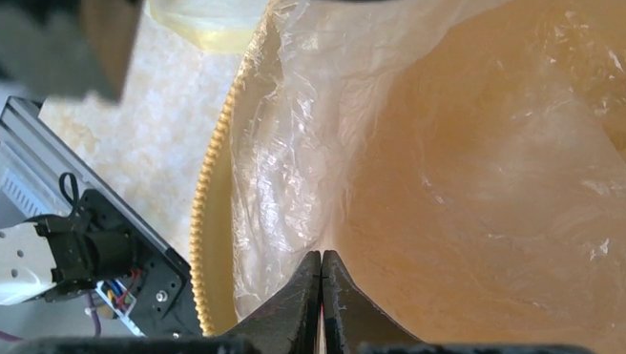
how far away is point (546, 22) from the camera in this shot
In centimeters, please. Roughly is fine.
Approximately 23 cm.
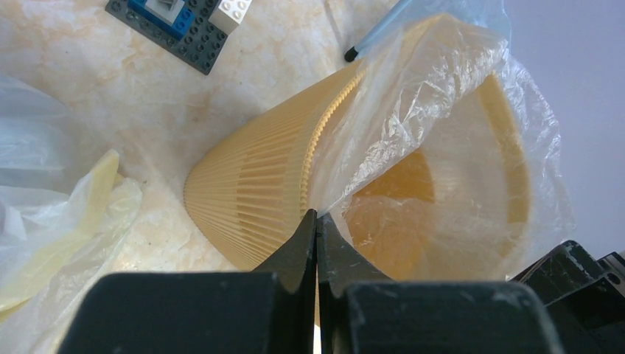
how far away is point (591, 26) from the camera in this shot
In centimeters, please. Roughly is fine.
Approximately 57 cm.
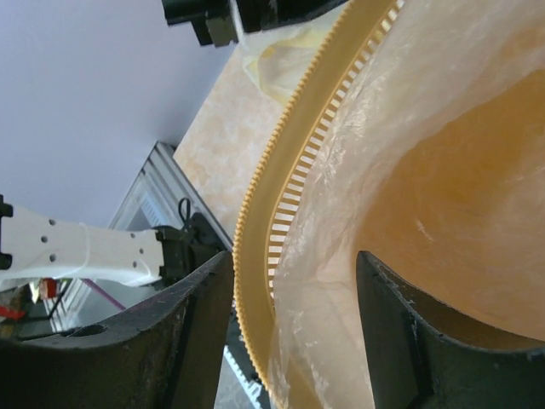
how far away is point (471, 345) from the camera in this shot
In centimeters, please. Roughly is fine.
Approximately 6 cm.
